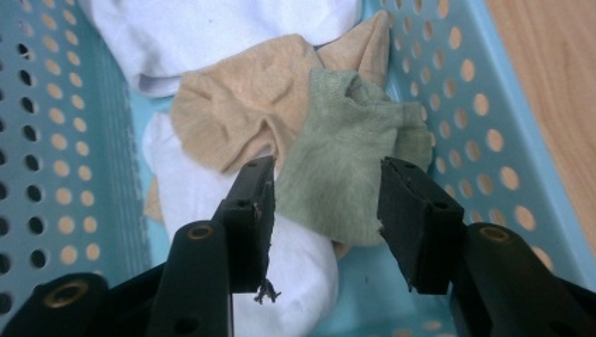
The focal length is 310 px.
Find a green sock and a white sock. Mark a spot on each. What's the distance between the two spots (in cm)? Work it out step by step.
Green sock: pixel (345, 180), depth ~ 14.9 cm
White sock: pixel (295, 264), depth ~ 15.6 cm
Gap in the image plane ~ 5.0 cm
Depth gap = 15.6 - 14.9 = 0.7 cm
Total distance = sqrt(gap in the image plane**2 + depth gap**2) = sqrt(5.0**2 + 0.7**2) = 5.0 cm
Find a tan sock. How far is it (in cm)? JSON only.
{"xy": [235, 117], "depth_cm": 17.1}
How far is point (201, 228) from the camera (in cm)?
7.2
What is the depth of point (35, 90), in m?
0.155
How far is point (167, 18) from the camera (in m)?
0.198
